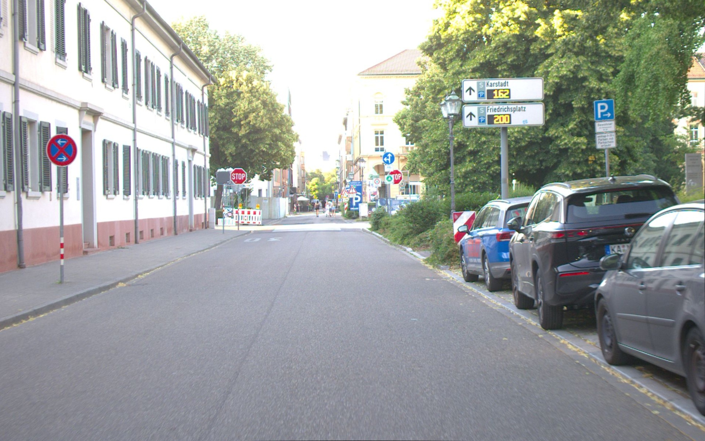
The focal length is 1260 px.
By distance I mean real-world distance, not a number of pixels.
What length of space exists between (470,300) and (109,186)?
20.0 metres

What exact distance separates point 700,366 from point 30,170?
2041 cm

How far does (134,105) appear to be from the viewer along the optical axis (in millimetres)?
40978

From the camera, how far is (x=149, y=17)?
4490cm

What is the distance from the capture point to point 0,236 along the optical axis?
24439 millimetres

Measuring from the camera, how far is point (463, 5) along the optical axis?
61811 millimetres

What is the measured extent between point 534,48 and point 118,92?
83.7ft

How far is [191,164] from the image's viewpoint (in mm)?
57151

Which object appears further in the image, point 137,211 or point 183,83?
point 183,83

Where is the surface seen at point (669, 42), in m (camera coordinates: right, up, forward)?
(7.39, 4.00, 29.16)

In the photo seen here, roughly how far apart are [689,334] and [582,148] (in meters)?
48.5

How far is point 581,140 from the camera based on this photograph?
56.3m

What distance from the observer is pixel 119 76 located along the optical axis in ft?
128

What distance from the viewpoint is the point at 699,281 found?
8616 mm

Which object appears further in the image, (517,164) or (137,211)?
(517,164)

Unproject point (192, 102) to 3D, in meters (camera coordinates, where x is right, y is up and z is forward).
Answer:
(-7.33, 5.27, 58.67)

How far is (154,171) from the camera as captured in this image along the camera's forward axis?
45.6 m

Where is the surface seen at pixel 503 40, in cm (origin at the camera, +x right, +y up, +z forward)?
(707, 803, 5810)

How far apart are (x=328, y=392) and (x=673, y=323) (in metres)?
2.68

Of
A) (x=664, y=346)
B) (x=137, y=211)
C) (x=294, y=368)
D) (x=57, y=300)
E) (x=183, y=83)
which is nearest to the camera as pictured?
(x=664, y=346)

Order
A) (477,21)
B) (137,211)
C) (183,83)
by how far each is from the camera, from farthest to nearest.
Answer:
(477,21) > (183,83) > (137,211)

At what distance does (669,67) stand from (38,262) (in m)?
15.0

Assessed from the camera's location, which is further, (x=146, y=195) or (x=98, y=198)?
(x=146, y=195)
